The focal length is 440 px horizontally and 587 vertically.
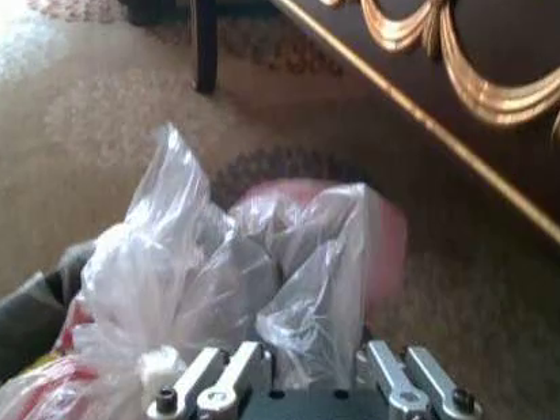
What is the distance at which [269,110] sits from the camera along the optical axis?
1.102 m

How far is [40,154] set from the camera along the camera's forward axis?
891 millimetres

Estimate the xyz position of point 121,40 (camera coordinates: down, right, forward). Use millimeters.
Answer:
(-404, -503, 1383)

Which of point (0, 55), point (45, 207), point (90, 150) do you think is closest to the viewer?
point (45, 207)

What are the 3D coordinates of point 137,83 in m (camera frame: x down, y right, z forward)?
(-0.252, -0.378, 1.163)

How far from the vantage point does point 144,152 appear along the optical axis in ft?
3.041

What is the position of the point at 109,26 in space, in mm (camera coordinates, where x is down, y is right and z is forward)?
(-460, -571, 1456)

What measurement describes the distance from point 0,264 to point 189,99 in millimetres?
556

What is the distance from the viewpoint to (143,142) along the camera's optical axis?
3.133ft

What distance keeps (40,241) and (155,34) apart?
852 millimetres

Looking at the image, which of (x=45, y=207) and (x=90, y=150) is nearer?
(x=45, y=207)

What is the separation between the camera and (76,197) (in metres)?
0.800

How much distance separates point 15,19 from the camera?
1.446 m

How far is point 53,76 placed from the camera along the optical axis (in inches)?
45.30

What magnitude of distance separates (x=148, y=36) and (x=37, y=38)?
0.334 meters

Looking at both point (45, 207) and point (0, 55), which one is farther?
point (0, 55)

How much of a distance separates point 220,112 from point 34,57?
1.929 feet

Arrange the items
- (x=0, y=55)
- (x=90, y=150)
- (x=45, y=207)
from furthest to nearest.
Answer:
(x=0, y=55), (x=90, y=150), (x=45, y=207)

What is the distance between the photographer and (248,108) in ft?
3.616

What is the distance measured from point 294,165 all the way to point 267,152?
0.222 feet

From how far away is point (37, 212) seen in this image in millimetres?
763

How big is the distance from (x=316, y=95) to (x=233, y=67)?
0.856 ft
